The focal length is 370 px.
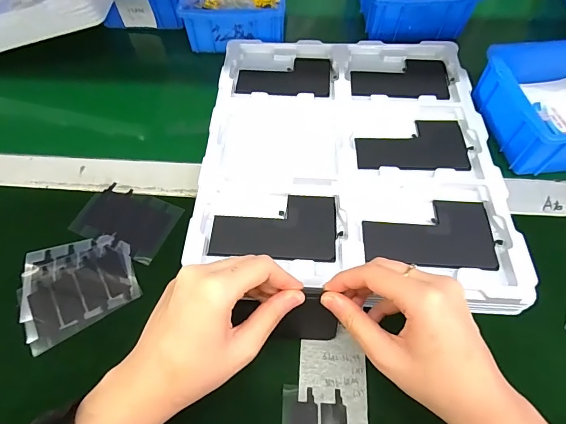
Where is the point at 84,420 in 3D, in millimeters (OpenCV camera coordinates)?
(-114, 119, 208)

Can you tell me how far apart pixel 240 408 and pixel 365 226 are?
176 millimetres

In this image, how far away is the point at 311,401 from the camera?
276 millimetres

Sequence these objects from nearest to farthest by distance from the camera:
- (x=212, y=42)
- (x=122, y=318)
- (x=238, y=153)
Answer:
1. (x=122, y=318)
2. (x=238, y=153)
3. (x=212, y=42)

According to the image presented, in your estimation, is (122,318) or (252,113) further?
(252,113)

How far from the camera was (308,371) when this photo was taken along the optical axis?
0.286 meters

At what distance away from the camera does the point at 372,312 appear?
0.272 meters

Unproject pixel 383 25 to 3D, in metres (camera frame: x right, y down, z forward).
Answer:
(0.129, -0.242, 0.473)

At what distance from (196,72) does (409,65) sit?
0.318 metres

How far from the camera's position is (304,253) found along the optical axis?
0.310m

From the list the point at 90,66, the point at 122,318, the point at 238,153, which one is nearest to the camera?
the point at 122,318

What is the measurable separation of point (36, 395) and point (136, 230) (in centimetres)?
15.0

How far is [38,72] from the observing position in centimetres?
48.8

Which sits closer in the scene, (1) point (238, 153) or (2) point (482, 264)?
(2) point (482, 264)

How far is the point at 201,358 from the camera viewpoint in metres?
0.211

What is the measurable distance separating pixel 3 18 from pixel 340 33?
481mm

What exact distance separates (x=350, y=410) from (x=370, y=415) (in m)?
0.014

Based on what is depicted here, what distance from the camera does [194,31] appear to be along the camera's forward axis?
45.4 cm

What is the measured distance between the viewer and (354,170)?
0.350 meters

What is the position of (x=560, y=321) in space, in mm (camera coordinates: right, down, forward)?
(223, 88, 310)

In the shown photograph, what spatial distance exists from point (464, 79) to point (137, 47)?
446mm

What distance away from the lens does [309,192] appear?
34.2 cm
